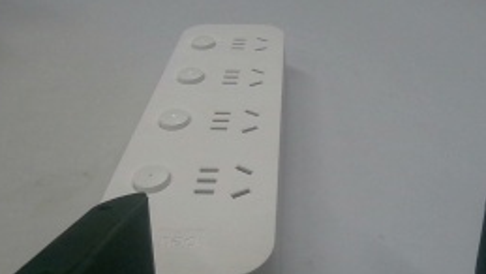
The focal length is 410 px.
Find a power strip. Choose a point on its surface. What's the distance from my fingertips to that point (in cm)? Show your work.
Where the fingertips would meet: pixel (303, 218), depth ≈ 11.2 cm
Power strip: pixel (201, 154), depth ≈ 17.3 cm
Ahead = object depth − fingertip depth = 17.3 − 11.2 = 6.1 cm
Right of the fingertips ≈ -3.8 cm
Down from the fingertips ≈ -2.3 cm
Straight-line distance = √(ahead² + right² + down²) = √(6.1² + (-3.8)² + (-2.3)²) = 7.5 cm
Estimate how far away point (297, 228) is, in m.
0.187
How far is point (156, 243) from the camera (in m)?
0.140
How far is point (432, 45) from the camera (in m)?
0.325
